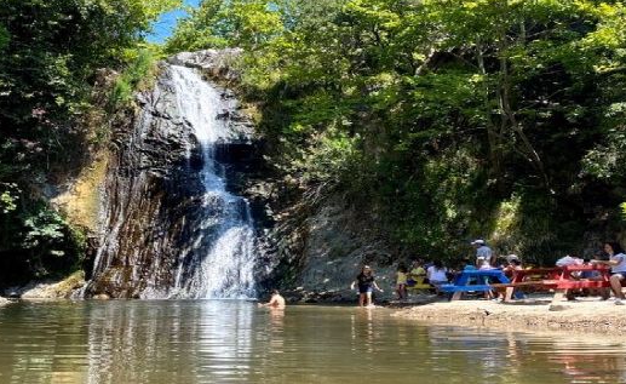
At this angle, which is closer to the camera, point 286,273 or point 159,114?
point 286,273

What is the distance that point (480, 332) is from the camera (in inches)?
374

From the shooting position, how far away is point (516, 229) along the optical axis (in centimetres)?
1967

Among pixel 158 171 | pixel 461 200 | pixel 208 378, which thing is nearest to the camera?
pixel 208 378

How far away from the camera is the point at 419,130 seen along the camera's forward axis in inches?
916

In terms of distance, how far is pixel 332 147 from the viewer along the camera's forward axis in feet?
77.0

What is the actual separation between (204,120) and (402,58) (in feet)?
28.2

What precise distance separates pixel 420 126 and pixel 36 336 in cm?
1710

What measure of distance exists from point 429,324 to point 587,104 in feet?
40.1

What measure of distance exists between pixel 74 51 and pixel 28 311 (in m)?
16.0

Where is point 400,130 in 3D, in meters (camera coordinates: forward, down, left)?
(22.74, -2.05, -2.89)

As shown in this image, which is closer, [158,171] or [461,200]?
[461,200]

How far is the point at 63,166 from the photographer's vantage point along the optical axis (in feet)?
84.7

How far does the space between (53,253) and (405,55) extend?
13.9 meters

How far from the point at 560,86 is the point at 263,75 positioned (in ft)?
39.1

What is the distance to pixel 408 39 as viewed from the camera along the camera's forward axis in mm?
21125

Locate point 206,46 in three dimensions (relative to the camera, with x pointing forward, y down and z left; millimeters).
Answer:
(42914, -9168, 6730)

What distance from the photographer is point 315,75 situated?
23992 millimetres

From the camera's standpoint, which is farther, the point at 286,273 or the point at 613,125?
the point at 286,273

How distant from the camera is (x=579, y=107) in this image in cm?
1883

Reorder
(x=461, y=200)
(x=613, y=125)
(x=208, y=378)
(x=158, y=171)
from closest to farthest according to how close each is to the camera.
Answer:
(x=208, y=378), (x=613, y=125), (x=461, y=200), (x=158, y=171)

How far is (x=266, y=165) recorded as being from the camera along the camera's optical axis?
26.5m

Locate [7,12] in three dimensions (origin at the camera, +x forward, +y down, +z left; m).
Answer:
(24.82, -6.59, 11.22)
